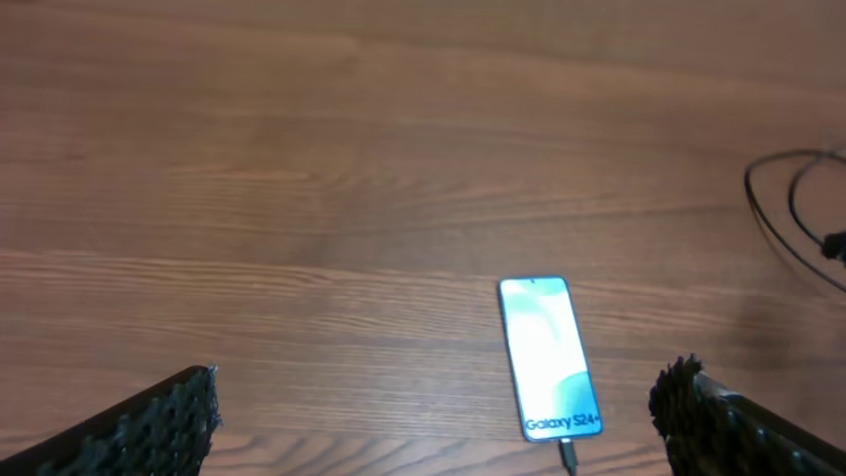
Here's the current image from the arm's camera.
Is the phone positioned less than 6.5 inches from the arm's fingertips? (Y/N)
N
